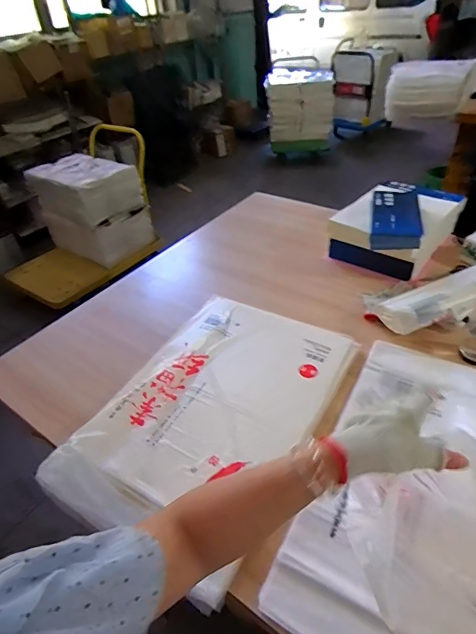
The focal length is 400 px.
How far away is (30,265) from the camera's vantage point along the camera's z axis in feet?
7.630

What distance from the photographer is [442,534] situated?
1.936ft

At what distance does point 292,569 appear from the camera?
0.591 meters

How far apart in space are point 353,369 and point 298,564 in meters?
0.403

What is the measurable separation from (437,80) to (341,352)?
2096 millimetres

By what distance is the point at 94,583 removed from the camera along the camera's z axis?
281 millimetres

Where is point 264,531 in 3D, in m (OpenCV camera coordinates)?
(0.026, 0.216, 0.406)

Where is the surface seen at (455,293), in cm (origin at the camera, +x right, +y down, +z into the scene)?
(50.6, -5.4, 93.8)

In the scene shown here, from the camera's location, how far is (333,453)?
399 millimetres

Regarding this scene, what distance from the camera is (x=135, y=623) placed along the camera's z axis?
297mm

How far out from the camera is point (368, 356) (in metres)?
0.898

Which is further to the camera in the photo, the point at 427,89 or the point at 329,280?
the point at 427,89

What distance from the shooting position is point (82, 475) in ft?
2.316

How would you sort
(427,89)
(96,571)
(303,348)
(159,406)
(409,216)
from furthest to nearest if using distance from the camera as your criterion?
(427,89), (409,216), (303,348), (159,406), (96,571)

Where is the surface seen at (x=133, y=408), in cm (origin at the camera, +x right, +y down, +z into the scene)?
(-20.6, 18.0, 79.4)

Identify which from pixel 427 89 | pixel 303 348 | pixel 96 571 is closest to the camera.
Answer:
pixel 96 571

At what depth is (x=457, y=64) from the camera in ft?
7.395

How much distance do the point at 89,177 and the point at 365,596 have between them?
2.234 metres

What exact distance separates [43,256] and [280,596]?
231.2cm

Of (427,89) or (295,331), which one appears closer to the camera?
(295,331)

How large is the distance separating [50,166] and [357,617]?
2.458 m

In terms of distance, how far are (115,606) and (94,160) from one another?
94.20 inches

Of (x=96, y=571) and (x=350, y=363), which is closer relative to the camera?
(x=96, y=571)
